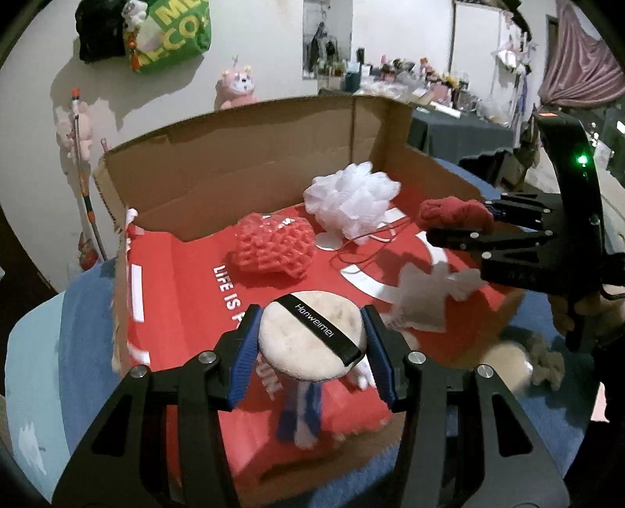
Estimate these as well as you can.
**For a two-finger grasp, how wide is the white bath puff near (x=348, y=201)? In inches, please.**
3

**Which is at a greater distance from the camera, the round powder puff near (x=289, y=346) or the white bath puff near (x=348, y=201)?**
white bath puff

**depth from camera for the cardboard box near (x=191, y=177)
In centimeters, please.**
22

